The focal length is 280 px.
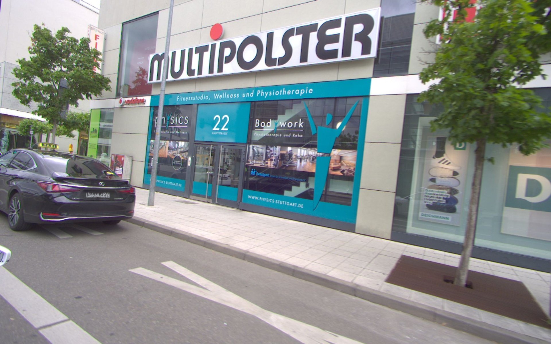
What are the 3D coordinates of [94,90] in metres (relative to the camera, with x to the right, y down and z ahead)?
(-8.10, -3.84, 12.60)

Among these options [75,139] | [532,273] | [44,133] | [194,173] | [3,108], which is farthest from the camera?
[75,139]

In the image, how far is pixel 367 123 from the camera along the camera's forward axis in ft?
25.4

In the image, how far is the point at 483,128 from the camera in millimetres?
3995

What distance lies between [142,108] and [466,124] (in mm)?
13022

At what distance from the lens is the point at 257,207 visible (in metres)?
9.56

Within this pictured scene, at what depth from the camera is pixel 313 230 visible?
7.73 meters

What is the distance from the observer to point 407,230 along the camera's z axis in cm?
724

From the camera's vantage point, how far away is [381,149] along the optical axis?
7.53m

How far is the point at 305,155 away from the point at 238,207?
121 inches

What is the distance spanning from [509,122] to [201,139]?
9.54 metres

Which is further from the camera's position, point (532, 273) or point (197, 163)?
point (197, 163)

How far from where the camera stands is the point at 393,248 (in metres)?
6.57

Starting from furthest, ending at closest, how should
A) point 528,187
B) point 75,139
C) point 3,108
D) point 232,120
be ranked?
point 75,139
point 3,108
point 232,120
point 528,187

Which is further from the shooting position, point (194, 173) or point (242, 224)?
point (194, 173)

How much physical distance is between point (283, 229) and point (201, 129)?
578 centimetres

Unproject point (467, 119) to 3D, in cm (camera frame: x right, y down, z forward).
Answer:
(281, -86, 419)

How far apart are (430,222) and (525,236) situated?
6.73 feet

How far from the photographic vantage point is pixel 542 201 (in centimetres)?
675

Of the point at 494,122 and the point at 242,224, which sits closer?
the point at 494,122

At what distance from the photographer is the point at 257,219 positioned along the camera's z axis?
8.64m

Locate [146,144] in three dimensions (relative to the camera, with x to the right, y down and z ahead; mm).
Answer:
(-5953, -1553, 12951)

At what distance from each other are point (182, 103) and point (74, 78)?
4617mm
